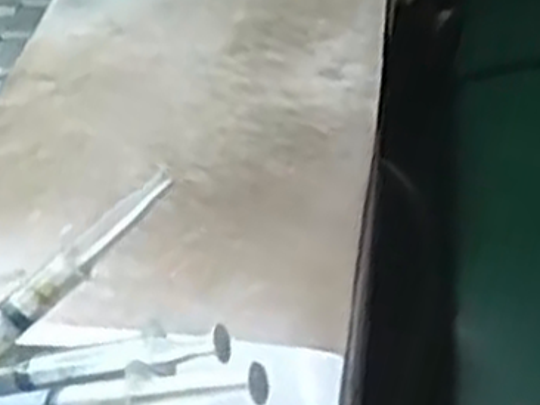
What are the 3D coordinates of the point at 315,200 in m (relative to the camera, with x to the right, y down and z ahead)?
(0.025, -0.001, 0.655)

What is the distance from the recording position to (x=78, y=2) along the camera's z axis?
894mm

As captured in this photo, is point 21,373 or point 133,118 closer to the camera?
point 21,373

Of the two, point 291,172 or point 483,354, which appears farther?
point 483,354

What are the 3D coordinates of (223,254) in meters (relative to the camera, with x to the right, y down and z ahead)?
(-0.024, 0.027, 0.610)

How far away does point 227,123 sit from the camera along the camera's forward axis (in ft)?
2.37

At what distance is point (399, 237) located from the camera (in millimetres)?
1409

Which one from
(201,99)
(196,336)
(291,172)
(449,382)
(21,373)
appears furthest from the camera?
(449,382)

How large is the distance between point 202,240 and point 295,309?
0.07 meters

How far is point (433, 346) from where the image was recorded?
4.619 ft

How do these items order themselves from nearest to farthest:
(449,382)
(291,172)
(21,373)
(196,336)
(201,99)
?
(21,373), (196,336), (291,172), (201,99), (449,382)

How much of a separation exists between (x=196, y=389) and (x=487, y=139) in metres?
1.31

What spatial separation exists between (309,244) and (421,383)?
82.3cm

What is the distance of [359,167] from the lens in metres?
0.68

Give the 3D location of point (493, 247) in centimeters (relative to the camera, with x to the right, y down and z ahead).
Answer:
(27.4, 5.5, 146.2)

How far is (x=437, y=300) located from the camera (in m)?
1.42

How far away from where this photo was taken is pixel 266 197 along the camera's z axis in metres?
0.65

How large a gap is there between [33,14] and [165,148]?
1.289ft

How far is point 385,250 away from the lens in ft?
4.60

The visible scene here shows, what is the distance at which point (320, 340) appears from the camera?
21.99 inches

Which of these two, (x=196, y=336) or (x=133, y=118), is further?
(x=133, y=118)

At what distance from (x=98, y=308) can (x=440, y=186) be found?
0.90 meters

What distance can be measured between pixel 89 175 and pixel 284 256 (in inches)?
5.47
